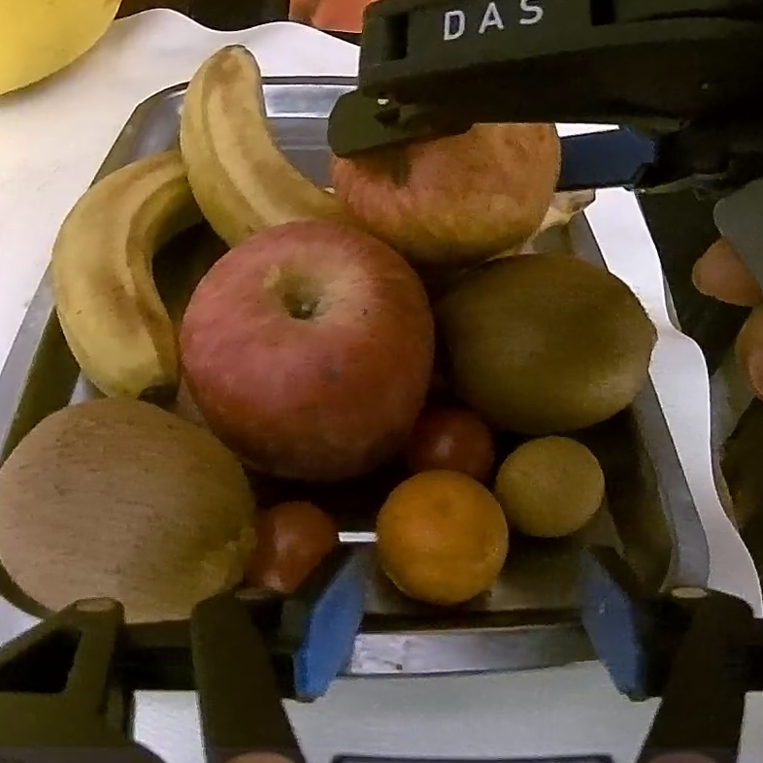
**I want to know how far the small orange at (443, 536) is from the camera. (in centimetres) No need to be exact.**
17 cm

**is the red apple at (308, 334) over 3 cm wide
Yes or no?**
Yes

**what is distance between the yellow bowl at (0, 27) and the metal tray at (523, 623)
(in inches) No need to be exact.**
14 in

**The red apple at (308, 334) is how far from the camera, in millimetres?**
165 mm

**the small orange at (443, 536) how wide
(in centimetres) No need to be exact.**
3 cm

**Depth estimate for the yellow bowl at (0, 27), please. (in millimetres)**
258 mm

